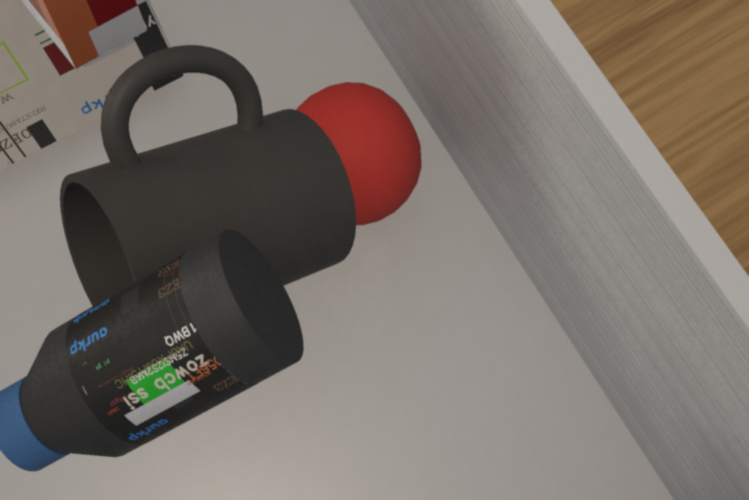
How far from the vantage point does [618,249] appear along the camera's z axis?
342 mm

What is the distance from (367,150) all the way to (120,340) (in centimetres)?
15.1

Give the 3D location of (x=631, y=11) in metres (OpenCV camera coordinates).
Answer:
(0.131, -0.121, 0.505)

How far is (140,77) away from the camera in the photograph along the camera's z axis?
0.35 m

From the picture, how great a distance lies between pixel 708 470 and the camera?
0.37 m

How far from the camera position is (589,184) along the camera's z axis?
33.6cm

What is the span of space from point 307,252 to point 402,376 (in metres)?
0.10

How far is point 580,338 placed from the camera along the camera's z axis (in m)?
0.43

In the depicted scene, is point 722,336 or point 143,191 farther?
point 143,191

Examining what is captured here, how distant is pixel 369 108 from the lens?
0.42 metres

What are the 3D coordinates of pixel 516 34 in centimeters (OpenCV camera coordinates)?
(4.7, -7.1, 32.7)

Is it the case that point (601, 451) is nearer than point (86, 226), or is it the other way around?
point (86, 226)

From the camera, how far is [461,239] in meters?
0.47

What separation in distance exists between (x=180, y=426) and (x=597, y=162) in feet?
0.74

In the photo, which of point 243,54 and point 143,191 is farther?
point 243,54

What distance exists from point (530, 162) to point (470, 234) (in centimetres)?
9.3

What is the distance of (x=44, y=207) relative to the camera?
47.2 cm
